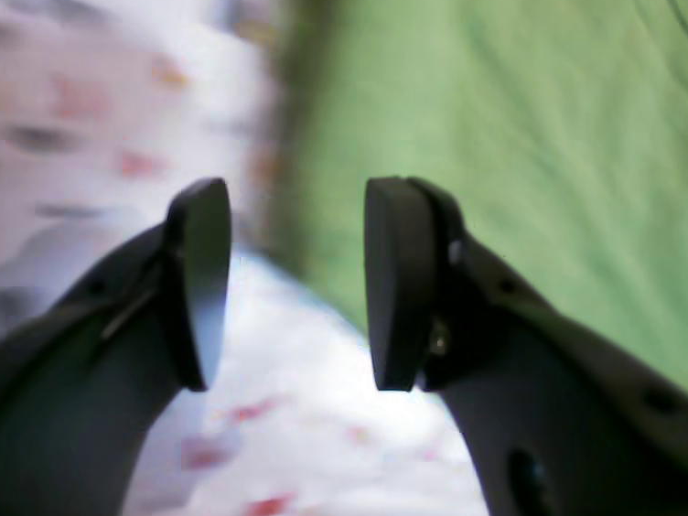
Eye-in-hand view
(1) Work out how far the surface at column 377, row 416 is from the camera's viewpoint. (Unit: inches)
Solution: It's 7.6 inches away.
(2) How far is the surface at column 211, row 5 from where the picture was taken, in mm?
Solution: That's 144 millimetres.
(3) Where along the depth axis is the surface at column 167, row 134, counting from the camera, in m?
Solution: About 0.144 metres from the camera.
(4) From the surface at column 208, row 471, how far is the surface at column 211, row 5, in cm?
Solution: About 14.9 centimetres.
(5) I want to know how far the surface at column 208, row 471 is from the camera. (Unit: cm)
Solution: I'd say 16.5 centimetres.
